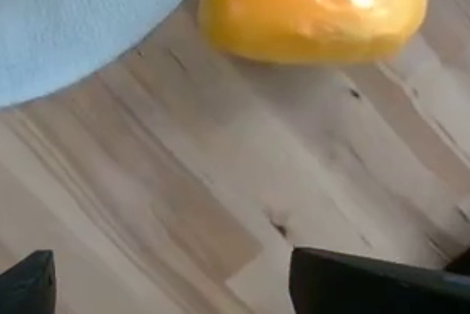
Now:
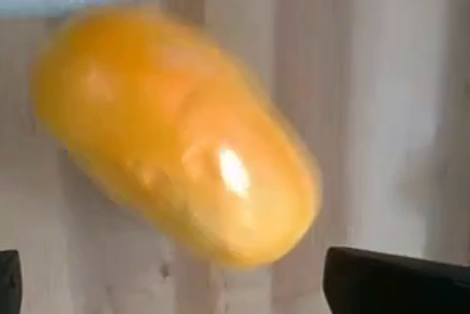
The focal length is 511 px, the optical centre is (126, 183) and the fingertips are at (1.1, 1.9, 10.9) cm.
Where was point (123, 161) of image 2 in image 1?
[288, 28]
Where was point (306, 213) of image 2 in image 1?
out of view
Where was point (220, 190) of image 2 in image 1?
[351, 6]
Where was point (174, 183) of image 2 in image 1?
[322, 22]
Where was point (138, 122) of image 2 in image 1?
[278, 6]
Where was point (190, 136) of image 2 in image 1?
out of view
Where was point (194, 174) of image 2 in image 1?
[330, 8]
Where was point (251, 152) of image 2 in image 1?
out of view
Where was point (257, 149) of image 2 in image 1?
out of view
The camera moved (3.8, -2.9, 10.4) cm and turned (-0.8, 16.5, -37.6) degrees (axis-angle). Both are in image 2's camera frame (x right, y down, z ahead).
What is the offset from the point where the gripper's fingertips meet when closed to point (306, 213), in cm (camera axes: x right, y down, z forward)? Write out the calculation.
In image 1: out of view, so can't triangulate
Estimated depth ~ 18.3 cm
Right of the camera = (x - centre x) * depth / focal length = (306 - 126) * 18.3 / 511 = 6.4 cm
Down from the camera = (y - centre y) * depth / focal length = (213 - 183) * 18.3 / 511 = 1.1 cm
From the fingertips = (right, down, depth) - fingertips = (6.4, 1.1, 18.3) - (1.1, 1.9, 10.9) = (5.3, -0.8, 7.4) cm
Between the fingers? no
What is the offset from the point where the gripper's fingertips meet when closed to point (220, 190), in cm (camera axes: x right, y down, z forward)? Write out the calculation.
In image 1: (351, 6)
Lens distortion: small
Without the rotation = (351, 6) rotated by (0.8, -16.5, 37.6) degrees = (256, 130)
Disparity in y = 130 - 190 = -60 px
Pixels from centre = 130 - 183 = -53 px
Depth = (focal length * move down - pixels from centre * move ahead) / disparity = (511 * (-2.9) - (-53) * 10.4) / (-60) = (-1481.9 - (-551.2)) / (-60) = -930.7 / (-60) = 15.5 cm
Right of the camera = (x - centre x) * depth / focal length = (220 - 126) * 15.5 / 511 = 2.9 cm
Down from the camera = (y - centre y) * depth / focal length = (190 - 183) * 15.5 / 511 = 0.2 cm
From the fingertips = (right, down, depth) - fingertips = (2.9, 0.2, 15.5) - (1.1, 1.9, 10.9) = (1.8, -1.7, 4.6) cm
Between the fingers? no
